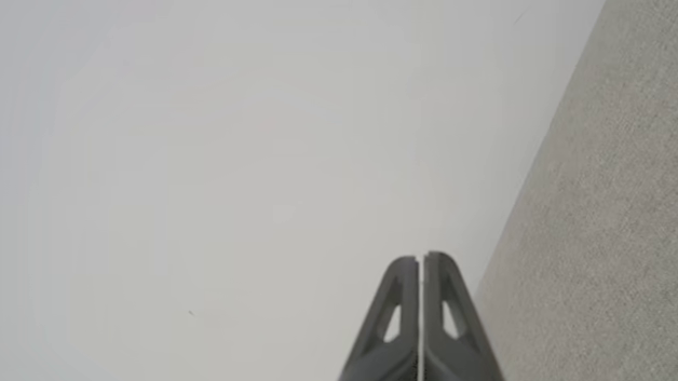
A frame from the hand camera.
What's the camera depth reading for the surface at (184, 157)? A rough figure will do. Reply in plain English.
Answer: I'd say 64cm.
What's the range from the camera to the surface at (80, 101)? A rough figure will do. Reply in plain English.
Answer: It's about 60cm away.
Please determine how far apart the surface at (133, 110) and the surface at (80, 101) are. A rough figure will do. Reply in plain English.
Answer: Around 5cm.
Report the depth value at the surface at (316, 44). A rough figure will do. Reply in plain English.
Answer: Depth: 57cm.
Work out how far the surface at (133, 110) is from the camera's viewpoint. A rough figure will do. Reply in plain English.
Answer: Approximately 60cm.
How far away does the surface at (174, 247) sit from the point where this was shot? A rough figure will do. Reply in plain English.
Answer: I'd estimate 70cm.
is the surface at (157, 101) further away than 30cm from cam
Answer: yes
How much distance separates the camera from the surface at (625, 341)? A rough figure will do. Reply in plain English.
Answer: Looks like 24cm.
